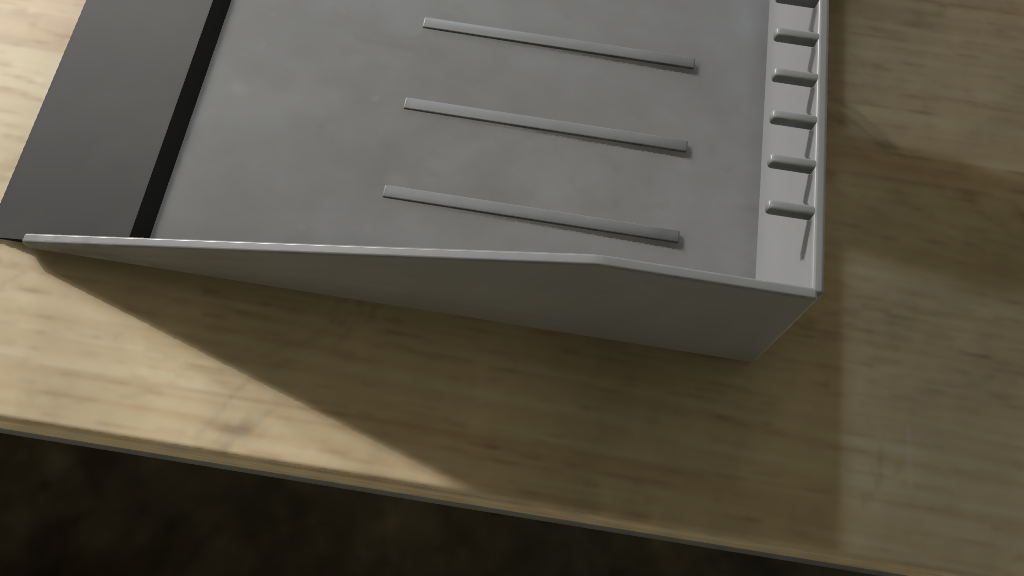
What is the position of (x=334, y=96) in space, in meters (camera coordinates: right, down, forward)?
(-0.053, -0.057, 0.259)

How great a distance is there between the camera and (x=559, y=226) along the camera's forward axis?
0.247 meters

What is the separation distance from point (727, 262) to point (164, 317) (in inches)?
6.14

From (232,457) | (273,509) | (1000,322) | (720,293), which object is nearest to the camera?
(720,293)

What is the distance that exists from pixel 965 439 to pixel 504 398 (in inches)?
4.86

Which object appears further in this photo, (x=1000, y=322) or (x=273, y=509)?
(x=273, y=509)

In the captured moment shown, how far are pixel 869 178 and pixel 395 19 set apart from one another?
0.152m

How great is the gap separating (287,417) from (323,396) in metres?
0.011

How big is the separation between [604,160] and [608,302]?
0.059 meters

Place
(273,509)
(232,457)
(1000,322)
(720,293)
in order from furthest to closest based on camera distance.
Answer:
1. (273,509)
2. (1000,322)
3. (232,457)
4. (720,293)

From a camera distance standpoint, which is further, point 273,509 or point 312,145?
point 273,509

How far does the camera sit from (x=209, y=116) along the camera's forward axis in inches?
10.02

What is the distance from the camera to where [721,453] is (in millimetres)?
228

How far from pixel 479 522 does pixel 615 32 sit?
28.0cm

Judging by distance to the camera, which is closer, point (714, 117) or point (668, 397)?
point (668, 397)

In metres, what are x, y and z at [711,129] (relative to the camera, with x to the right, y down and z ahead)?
(0.060, -0.048, 0.261)

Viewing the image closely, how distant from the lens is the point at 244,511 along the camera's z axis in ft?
1.494

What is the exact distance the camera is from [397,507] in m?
0.459

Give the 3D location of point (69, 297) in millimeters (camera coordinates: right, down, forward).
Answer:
(-120, 3, 237)

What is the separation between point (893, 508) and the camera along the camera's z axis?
225 millimetres

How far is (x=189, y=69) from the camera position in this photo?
257mm

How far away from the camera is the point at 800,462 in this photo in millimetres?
228

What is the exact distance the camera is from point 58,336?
233mm
